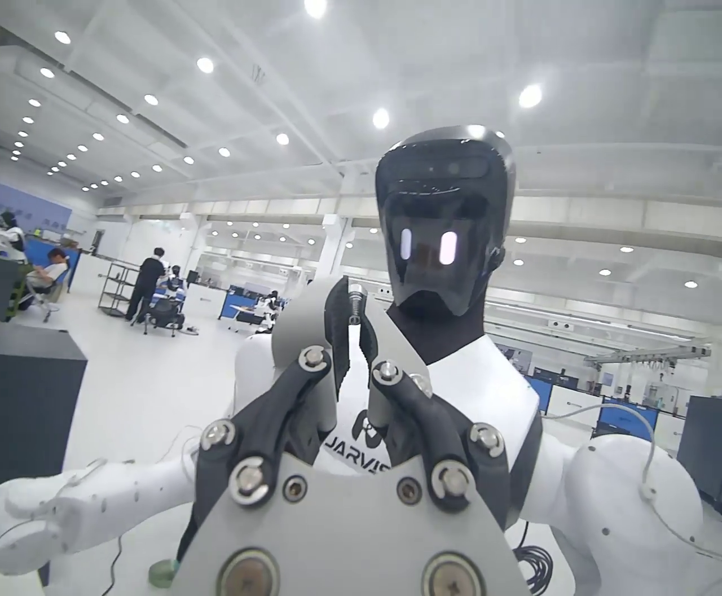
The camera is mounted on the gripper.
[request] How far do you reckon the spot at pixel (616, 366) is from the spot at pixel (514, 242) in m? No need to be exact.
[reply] about 3.3 m
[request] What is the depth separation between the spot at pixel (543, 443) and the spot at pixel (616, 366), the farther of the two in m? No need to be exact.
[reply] about 4.8 m
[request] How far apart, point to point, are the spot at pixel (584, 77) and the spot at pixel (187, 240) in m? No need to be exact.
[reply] about 7.8 m
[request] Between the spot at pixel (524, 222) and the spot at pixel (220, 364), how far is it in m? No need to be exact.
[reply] about 5.4 m
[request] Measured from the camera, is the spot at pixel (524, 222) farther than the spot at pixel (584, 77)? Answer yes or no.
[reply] yes
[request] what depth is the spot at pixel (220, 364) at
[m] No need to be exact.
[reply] about 4.3 m
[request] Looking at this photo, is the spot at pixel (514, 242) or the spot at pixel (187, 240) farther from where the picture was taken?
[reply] the spot at pixel (187, 240)
